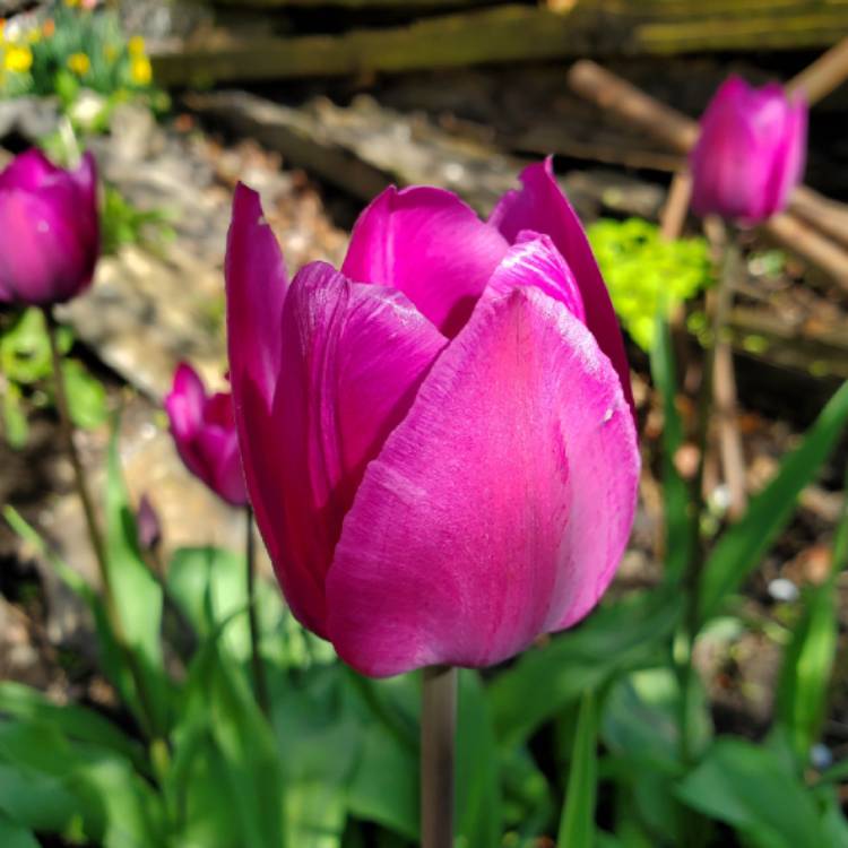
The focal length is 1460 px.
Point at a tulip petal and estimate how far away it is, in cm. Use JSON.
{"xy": [490, 498], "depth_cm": 18.6}
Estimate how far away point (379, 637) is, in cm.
19.0
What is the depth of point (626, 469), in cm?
19.2
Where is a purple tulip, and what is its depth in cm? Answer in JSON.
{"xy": [434, 424], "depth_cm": 18.1}
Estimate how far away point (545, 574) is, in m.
0.192
